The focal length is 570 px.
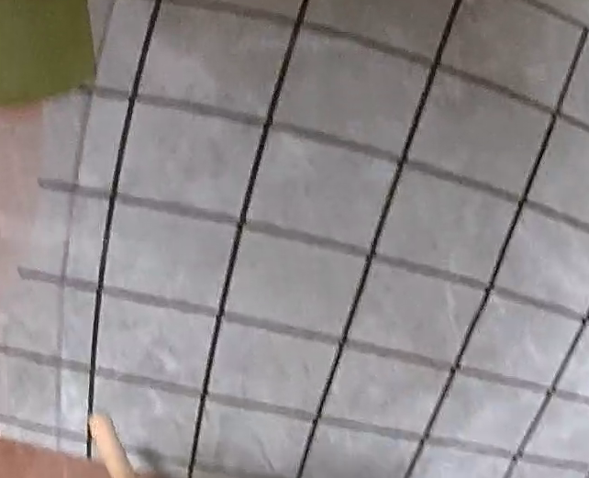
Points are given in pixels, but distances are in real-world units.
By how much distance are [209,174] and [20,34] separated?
77 mm

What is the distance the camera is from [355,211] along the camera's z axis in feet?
0.552

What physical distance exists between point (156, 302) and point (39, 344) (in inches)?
1.86

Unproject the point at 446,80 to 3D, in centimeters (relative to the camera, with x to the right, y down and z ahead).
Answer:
(4.2, -4.8, 15.7)

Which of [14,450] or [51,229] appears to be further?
[14,450]

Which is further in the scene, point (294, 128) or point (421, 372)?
point (421, 372)

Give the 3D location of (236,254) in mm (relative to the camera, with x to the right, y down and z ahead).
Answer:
(-18, 4, 172)

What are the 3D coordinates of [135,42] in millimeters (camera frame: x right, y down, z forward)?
(-47, -59, 154)

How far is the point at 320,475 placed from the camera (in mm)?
195

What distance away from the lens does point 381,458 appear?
0.635ft

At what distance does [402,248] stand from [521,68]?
67 mm

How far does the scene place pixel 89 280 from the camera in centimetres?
17.4

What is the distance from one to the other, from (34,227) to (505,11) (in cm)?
15.7

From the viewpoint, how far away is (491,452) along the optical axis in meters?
0.193

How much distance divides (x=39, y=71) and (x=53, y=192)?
0.038m

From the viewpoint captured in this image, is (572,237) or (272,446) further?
(272,446)

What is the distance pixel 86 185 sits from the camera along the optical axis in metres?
0.166

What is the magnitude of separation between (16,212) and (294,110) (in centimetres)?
9.3

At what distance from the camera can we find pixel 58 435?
19.1cm

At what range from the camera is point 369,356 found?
182 millimetres

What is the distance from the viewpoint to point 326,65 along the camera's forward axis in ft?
0.513
